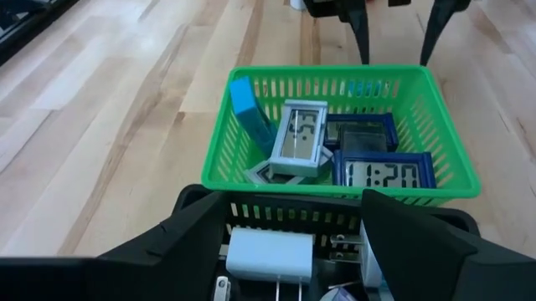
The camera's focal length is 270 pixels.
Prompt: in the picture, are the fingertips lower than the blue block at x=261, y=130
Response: yes

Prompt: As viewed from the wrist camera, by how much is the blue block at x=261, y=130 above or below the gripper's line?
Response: up 3mm

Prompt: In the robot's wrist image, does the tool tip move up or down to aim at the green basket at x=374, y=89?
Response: up

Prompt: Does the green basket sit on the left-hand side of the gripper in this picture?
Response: no

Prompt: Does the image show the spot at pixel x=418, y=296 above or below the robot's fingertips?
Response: below

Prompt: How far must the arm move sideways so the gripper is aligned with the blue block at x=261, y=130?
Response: left 17mm

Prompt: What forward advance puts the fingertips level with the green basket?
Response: about 128mm

